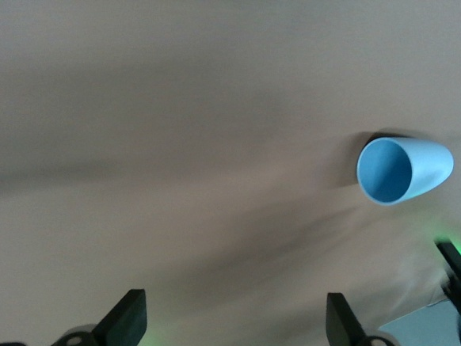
the cup @ 398,168 side relative to gripper (left/right): Right.
the cup @ 398,168 forward separation from the fingertips along the approach axis: 9.5 inches.
wrist frame vert delta from the gripper axis to the cup @ 398,168: Up: 2.9 inches.
